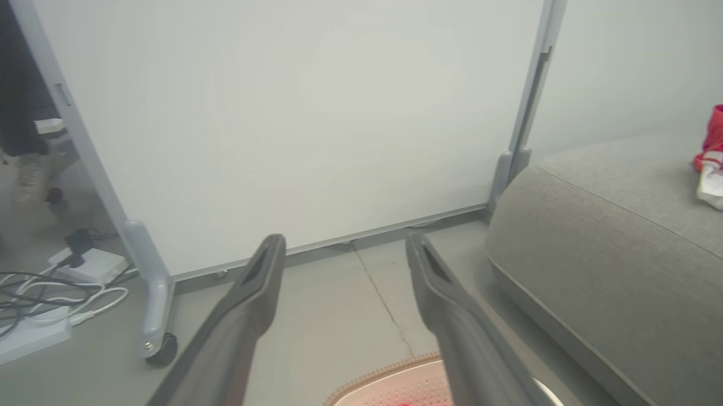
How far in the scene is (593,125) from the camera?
3.128 feet

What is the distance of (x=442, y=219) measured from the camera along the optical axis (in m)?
1.014

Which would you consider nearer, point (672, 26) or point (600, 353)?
point (600, 353)

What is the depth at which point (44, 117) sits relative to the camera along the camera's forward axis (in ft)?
3.312

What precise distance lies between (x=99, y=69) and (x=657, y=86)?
57.16 inches

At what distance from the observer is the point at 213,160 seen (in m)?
0.588

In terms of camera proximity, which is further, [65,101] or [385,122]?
[385,122]

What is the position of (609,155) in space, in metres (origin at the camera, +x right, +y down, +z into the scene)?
(0.435, -0.084, 0.533)

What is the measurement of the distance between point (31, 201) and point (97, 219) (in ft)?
0.862

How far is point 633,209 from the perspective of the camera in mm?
419

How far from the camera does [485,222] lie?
0.989 meters

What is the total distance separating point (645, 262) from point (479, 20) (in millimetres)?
553

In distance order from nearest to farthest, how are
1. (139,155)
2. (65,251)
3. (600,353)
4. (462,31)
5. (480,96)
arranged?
(600,353) < (139,155) < (462,31) < (480,96) < (65,251)

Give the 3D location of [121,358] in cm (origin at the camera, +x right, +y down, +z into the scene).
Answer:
(-50.2, 32.4, 57.4)

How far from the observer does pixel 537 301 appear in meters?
0.556

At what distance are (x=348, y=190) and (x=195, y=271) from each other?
0.416 m

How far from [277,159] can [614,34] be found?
929 millimetres

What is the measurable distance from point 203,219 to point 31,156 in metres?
0.955

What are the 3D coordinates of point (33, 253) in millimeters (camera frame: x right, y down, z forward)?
(-1056, 159, 872)

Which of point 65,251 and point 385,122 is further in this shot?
point 65,251

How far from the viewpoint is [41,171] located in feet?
3.419

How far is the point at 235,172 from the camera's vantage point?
617 millimetres

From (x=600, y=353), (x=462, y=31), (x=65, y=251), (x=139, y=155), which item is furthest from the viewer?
(x=65, y=251)
